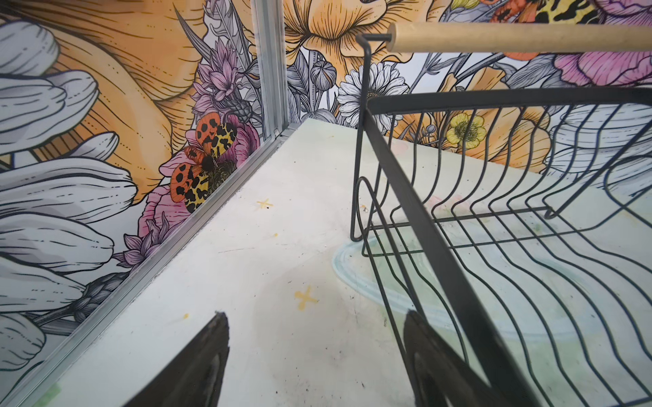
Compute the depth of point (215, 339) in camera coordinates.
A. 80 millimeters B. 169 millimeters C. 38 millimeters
A
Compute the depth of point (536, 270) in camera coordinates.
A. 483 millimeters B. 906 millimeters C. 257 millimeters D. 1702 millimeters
C
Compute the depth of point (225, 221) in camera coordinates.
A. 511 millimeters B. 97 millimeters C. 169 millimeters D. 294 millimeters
D
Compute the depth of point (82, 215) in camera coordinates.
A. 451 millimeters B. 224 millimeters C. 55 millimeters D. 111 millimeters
B
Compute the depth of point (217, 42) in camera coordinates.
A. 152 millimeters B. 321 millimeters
B
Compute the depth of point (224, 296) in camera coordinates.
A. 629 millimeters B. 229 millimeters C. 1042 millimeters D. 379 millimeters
B
